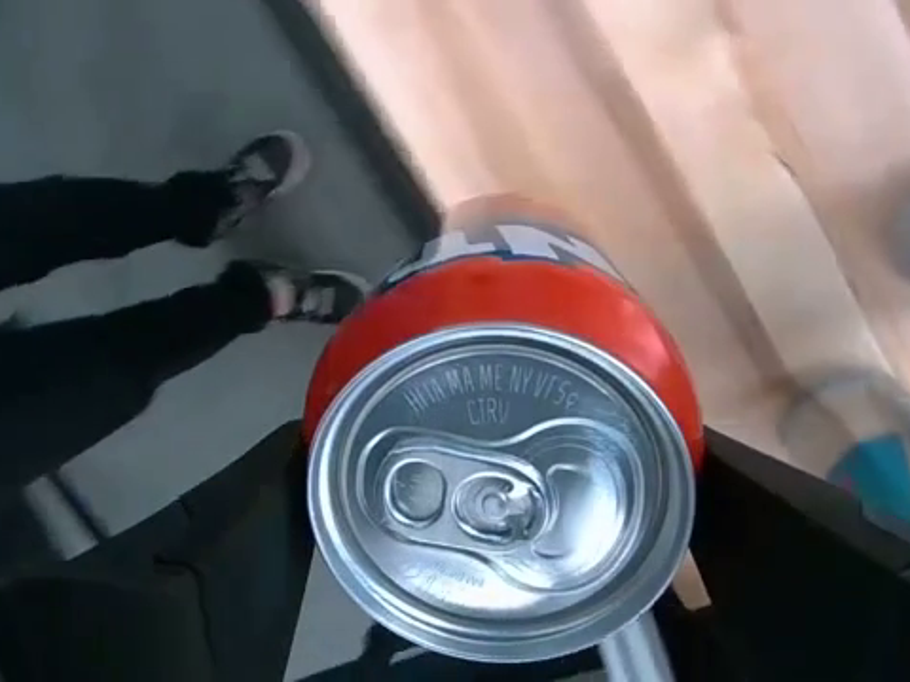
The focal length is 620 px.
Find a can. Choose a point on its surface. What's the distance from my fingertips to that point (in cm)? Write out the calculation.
Where the fingertips would meet: at (514, 445), depth ≈ 10.9 cm
Can: at (503, 425), depth ≈ 8.4 cm
Forward = object depth - fingertip depth = 8.4 - 10.9 = -2.5 cm
Right of the fingertips ≈ -0.4 cm
Down from the fingertips ≈ -0.7 cm
Straight-line distance = √(forward² + right² + down²) = √((-2.5)² + (-0.4)² + (-0.7)²) = 2.6 cm
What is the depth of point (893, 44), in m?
0.221
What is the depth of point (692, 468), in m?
0.087
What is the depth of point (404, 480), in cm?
8.6
